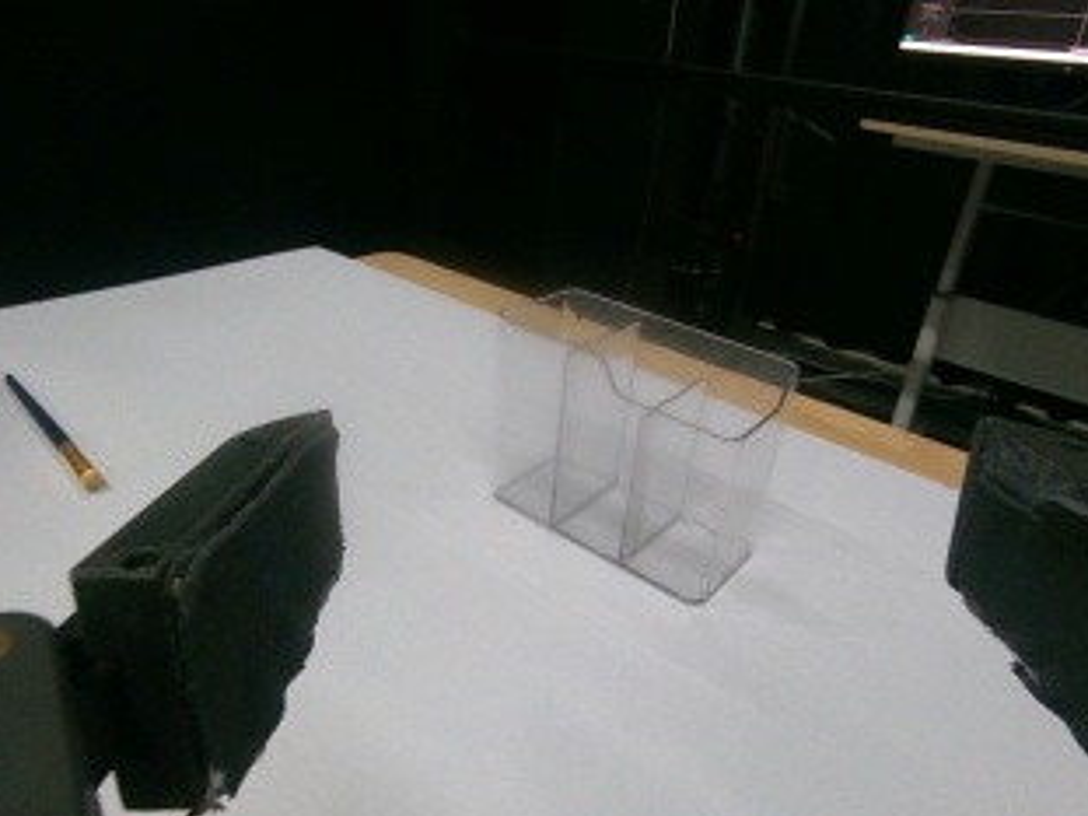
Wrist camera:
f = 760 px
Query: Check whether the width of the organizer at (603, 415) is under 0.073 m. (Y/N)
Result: N
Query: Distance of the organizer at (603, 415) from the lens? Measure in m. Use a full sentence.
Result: The camera is separated from the organizer at (603, 415) by 0.33 m.
